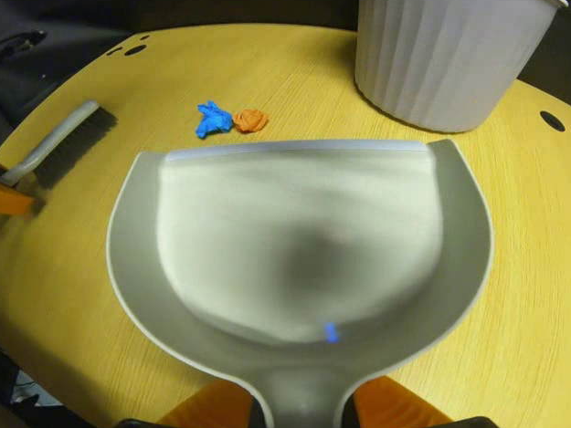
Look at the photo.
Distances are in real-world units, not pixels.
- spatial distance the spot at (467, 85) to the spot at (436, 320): 9.8 in
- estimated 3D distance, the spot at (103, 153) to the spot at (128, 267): 11.0 in
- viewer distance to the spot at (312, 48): 17.4 in
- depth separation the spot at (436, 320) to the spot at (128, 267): 1.0 in
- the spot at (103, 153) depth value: 13.2 in
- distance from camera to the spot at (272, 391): 3.9 in
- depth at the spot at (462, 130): 11.6 in
